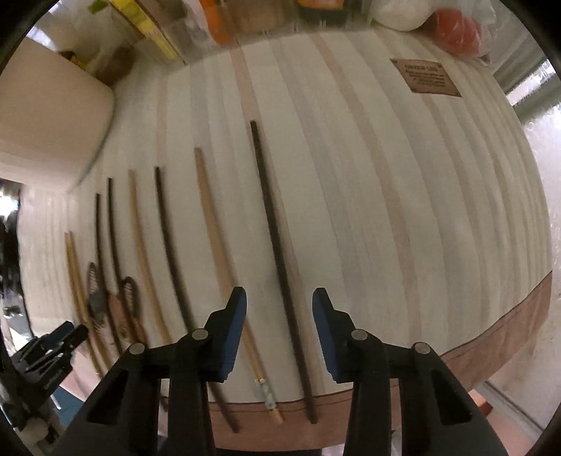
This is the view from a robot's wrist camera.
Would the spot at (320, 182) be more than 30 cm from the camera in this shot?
No
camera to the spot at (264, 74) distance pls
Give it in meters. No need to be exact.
0.15 m
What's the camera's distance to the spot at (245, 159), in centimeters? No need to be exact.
15 cm
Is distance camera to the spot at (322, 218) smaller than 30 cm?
Yes
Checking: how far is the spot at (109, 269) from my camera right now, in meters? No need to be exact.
0.16 m
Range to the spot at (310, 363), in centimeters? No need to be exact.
14 cm
